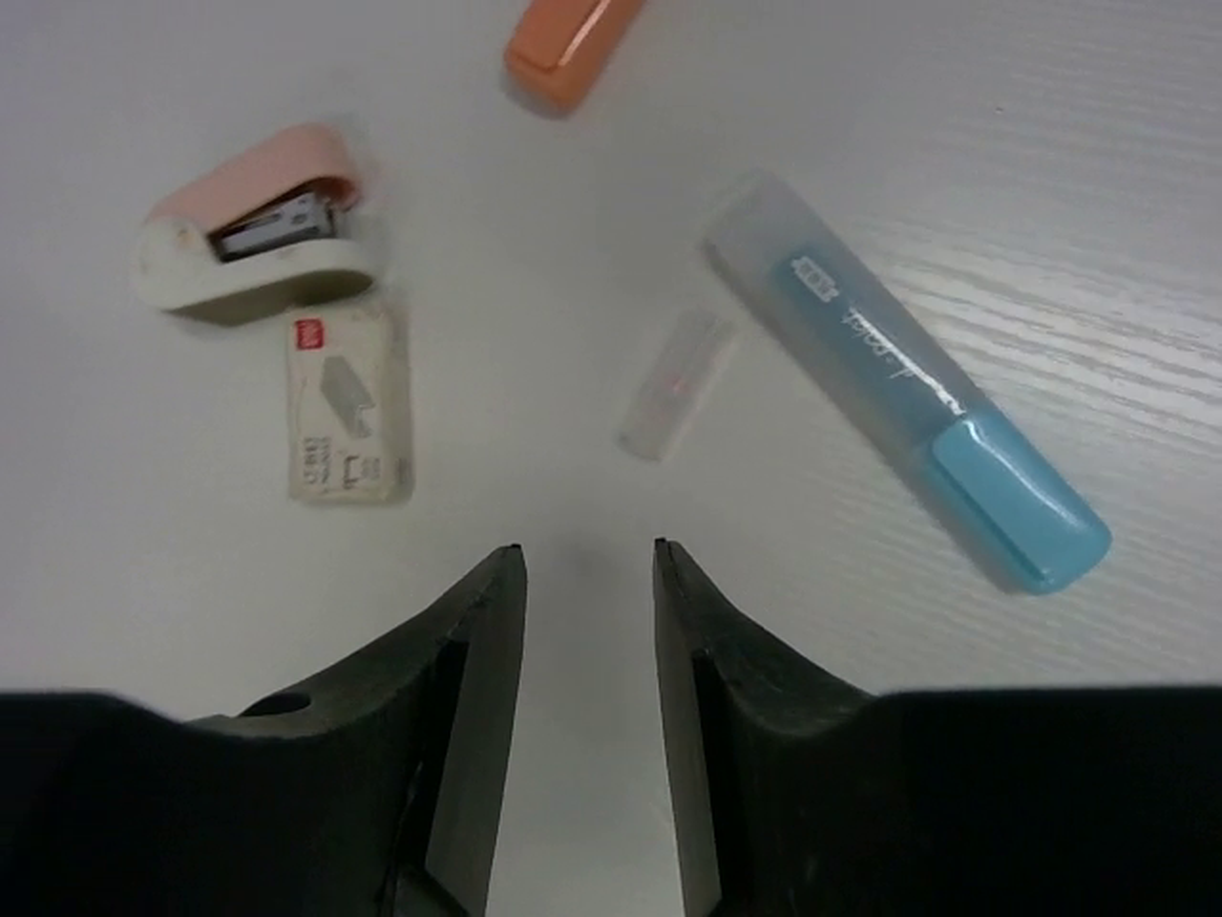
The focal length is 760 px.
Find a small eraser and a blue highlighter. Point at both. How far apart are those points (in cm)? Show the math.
Small eraser: at (676, 386), depth ≈ 19.8 cm
Blue highlighter: at (799, 277), depth ≈ 17.9 cm
Gap across the image ≈ 3.6 cm
Depth gap = 19.8 - 17.9 = 1.9 cm
Total distance = √(gap across the image² + depth gap²) = √(3.6² + 1.9²) = 4.1 cm
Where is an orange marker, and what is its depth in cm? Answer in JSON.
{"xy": [562, 46], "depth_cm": 18.7}
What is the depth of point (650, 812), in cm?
20.4
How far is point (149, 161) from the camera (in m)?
0.231
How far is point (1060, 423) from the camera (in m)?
0.178
